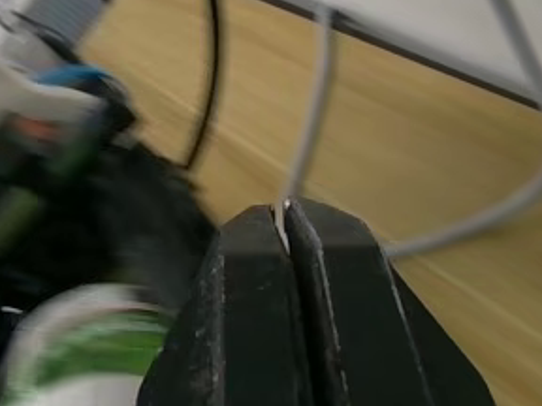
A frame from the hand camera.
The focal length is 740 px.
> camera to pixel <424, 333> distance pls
About 7.3 cm.
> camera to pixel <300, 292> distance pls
About 7.7 cm.
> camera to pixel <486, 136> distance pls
About 39.9 cm.
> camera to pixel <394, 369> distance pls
About 6.7 cm.
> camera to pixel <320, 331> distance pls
About 7.1 cm.
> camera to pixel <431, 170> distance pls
About 41.1 cm.
